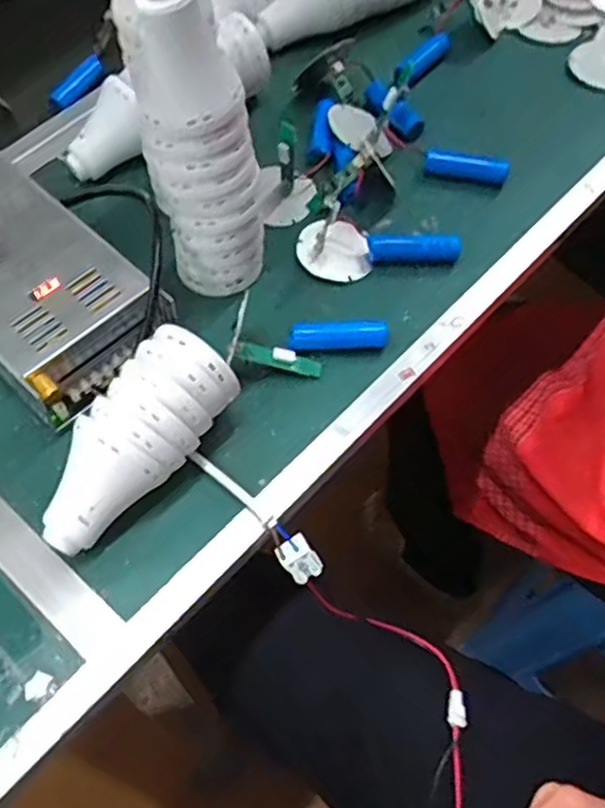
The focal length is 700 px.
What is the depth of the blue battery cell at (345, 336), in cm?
50.2
